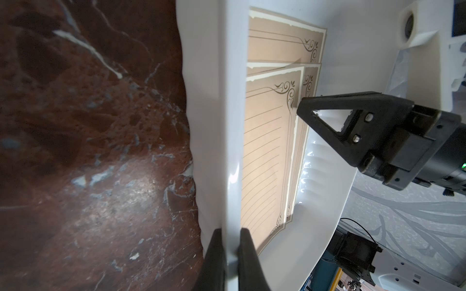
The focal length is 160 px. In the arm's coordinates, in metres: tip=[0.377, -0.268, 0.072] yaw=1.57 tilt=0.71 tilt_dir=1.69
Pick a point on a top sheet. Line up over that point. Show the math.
Top sheet: at (267, 150)
Where the gripper would land: (185, 186)
Offset right in the image ~ 0.095 m
Offset up in the image ~ 0.006 m
Image right, in the arm's axes = (cos(yaw), sin(yaw)) = (cos(1.57), sin(1.57)) = (0.001, 1.000)
Image up, in the arm's axes = (-sin(yaw), cos(yaw)) = (-1.000, 0.001)
Move = offset right * image right + offset up * image up = 0.095 * (0.001, 1.000) + 0.006 * (-1.000, 0.001) = (-0.006, 0.095) m
Target = tip + move = (0.377, -0.268) + (-0.006, 0.095) = (0.371, -0.173) m
Length of the move = sqrt((-0.006)**2 + 0.095**2) = 0.095 m
Lined up to begin with (within 0.02 m)? 0.095 >= 0.02, so no
